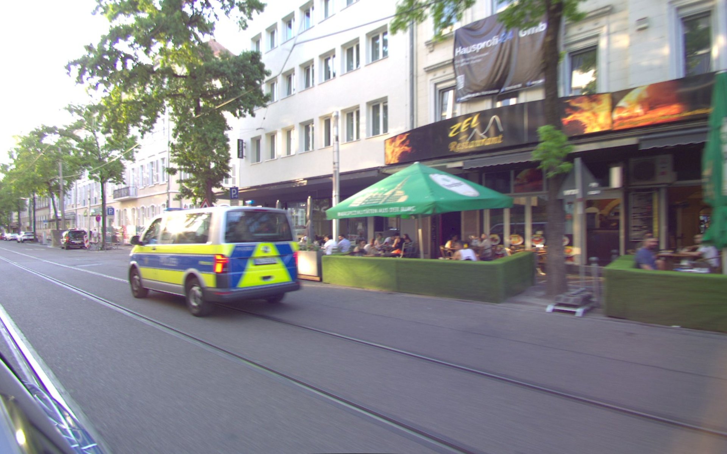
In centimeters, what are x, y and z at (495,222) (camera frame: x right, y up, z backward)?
(558, 12, -1529)

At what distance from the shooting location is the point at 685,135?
8.03 metres

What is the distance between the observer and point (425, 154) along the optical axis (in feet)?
41.3

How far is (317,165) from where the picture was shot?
64.4 ft

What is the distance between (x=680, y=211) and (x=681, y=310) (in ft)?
20.1

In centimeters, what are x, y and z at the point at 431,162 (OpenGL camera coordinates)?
(240, 199, -1232)

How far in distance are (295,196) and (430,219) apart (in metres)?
8.76

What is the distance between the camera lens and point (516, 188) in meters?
13.0

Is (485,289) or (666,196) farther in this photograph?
(666,196)

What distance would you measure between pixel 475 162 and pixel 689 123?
4.80m

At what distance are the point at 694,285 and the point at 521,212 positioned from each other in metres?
11.9

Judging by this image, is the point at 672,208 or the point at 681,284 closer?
the point at 681,284

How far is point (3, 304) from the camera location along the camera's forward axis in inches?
324

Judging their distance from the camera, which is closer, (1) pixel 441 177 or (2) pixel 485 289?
(2) pixel 485 289

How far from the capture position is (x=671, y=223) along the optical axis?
10.3 m

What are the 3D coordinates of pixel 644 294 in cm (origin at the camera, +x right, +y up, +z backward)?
(467, -110, -616)

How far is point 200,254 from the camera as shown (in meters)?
6.54

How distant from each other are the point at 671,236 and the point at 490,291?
6225 millimetres

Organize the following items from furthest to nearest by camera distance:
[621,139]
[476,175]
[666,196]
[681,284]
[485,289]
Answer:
[476,175] > [666,196] > [621,139] > [485,289] > [681,284]

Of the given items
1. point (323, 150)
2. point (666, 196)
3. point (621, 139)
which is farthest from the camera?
point (323, 150)

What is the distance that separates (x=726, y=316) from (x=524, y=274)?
361cm

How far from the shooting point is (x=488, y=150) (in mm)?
11298

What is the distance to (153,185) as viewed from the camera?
35.2 m
